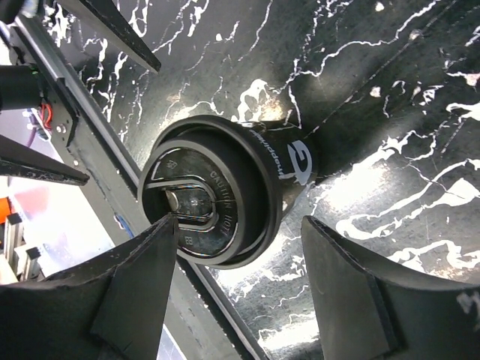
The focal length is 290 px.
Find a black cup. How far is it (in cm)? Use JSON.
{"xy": [230, 178], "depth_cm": 13.9}
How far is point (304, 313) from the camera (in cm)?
27.7
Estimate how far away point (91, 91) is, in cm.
38.9
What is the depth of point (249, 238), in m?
0.148
